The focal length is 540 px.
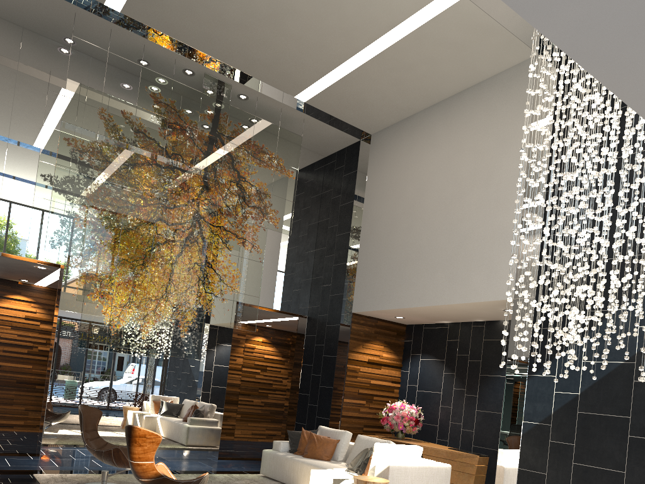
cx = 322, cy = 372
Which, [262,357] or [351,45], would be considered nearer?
[351,45]

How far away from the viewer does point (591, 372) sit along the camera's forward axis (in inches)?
211

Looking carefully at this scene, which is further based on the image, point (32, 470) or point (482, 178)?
point (482, 178)

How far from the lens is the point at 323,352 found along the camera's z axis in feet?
32.6

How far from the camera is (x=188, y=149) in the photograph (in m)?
8.02

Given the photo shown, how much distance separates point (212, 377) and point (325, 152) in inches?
190

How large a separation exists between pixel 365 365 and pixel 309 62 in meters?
4.75

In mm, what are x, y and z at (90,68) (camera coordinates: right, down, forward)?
(-3440, -4505, 8048)

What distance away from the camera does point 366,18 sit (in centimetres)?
658

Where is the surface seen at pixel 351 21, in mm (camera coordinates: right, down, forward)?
(359, -4303, 6665)

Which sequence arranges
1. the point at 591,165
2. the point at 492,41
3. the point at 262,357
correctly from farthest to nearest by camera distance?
the point at 262,357, the point at 492,41, the point at 591,165

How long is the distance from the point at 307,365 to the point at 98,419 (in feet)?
14.9

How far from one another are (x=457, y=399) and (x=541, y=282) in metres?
4.55

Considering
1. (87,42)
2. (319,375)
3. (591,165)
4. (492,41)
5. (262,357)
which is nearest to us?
(591,165)

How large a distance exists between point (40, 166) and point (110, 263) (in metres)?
1.83

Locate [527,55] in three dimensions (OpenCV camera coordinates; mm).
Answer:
(2616, -4040, 6931)

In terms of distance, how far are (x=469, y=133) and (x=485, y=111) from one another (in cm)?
33

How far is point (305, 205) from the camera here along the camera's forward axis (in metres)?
10.4

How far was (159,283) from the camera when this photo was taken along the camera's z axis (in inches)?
309

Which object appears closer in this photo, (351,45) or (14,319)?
(351,45)

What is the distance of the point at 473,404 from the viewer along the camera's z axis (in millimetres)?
8663

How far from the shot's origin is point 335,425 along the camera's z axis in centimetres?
940

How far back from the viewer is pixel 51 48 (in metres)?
7.74
